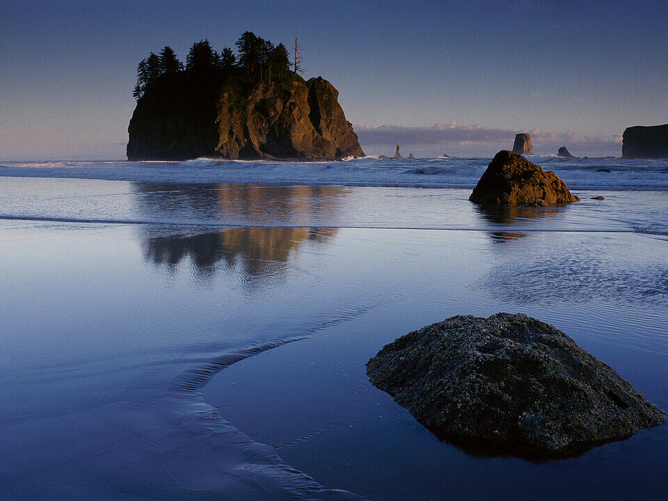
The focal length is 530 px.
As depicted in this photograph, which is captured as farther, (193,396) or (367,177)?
(367,177)

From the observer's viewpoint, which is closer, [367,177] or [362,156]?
[367,177]

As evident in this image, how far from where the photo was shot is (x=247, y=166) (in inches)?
1423

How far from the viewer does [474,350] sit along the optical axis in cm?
240

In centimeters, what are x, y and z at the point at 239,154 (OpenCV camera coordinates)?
(-1068, -1078, 6002)

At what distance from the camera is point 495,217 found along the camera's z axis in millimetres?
9836

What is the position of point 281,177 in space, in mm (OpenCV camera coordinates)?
(-2396, -3361, 24345)

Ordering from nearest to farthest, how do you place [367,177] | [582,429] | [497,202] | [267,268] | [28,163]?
1. [582,429]
2. [267,268]
3. [497,202]
4. [367,177]
5. [28,163]

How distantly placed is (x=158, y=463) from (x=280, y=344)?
1241 mm

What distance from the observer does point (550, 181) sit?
13.0 meters

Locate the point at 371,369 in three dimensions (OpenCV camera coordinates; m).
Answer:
(0.19, 0.60, 2.70)

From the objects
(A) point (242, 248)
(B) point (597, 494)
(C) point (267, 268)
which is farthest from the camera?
(A) point (242, 248)

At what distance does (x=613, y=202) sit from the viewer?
505 inches

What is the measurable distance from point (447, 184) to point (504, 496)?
19381 millimetres

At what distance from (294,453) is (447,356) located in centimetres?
87

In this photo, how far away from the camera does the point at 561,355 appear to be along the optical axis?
7.93ft

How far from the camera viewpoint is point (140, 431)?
217cm

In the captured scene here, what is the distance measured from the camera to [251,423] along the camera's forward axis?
220cm

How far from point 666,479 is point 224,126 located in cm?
6051

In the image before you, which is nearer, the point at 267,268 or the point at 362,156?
the point at 267,268

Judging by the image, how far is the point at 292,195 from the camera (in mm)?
14422

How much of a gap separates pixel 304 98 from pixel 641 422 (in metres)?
67.3

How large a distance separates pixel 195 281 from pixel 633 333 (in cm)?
338
